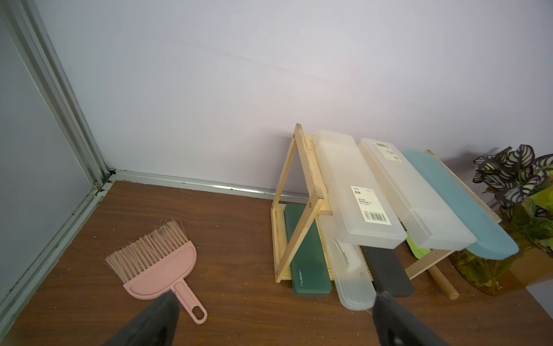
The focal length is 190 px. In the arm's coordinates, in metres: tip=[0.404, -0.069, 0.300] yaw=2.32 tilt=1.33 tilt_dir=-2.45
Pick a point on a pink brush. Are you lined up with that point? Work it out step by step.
Pink brush: at (162, 270)
Where the gripper would land if lowered straight down: below the picture
Gap right in the picture ≈ -0.143 m
Gap up in the picture ≈ 0.132 m
Picture right, in the arm's axes = (cos(yaw), sin(yaw)) = (cos(2.32), sin(2.32)) = (-0.681, 0.732)
Picture up, in the arm's axes = (-sin(yaw), cos(yaw)) = (-0.732, -0.681)
Move = gap right × picture right + gap up × picture up = -0.143 × (-0.681, 0.732) + 0.132 × (-0.732, -0.681) = (0.001, -0.195) m
New position = tip + move = (0.404, -0.069) + (0.001, -0.195) = (0.405, -0.264) m
Length of the move = √(0.001² + (-0.195)²) = 0.195 m
Lined up (within 0.02 m)? 0.195 ≥ 0.02, so no
